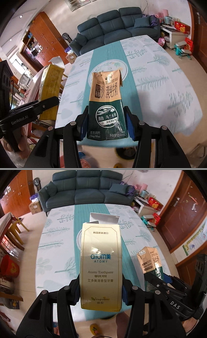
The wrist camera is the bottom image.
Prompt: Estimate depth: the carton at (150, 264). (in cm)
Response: 17.4 cm

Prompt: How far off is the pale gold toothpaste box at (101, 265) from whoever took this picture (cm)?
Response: 9.5 cm

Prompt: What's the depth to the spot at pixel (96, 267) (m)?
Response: 0.095 m

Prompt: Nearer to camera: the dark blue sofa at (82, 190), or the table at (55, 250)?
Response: The table

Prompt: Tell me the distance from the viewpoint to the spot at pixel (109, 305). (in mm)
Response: 83 mm

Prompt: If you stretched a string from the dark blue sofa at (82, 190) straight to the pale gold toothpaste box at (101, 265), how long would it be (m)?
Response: 2.140 m

